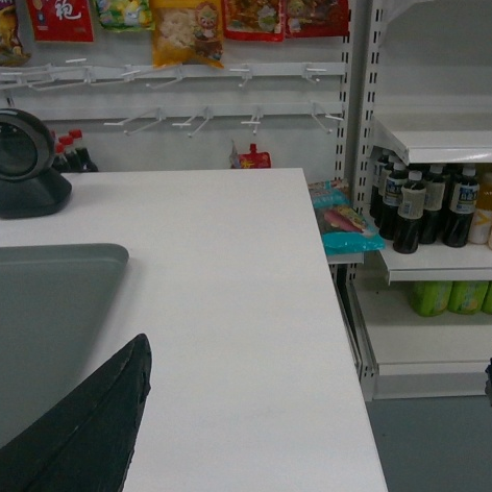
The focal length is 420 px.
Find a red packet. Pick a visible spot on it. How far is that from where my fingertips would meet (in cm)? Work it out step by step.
Where the fingertips would meet: at (317, 343), depth ≈ 10.1 cm
Red packet: at (58, 15), depth ≈ 96.7 cm
Ahead = object depth − fingertip depth = 96.7 − 10.1 = 86.6 cm
Right of the fingertips ≈ -52.4 cm
Down from the fingertips ≈ -56.7 cm
Distance = √(ahead² + right² + down²) = √(86.6² + (-52.4)² + (-56.7)²) = 116.0 cm
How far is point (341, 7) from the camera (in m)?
0.978
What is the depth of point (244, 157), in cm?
115.9
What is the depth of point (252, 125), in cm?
116.3
